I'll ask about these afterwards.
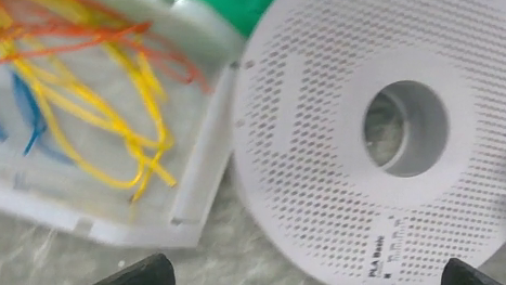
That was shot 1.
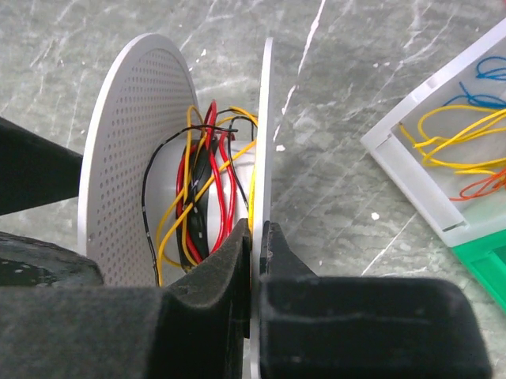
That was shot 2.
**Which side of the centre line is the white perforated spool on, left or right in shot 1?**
right

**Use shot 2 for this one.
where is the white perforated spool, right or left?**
left

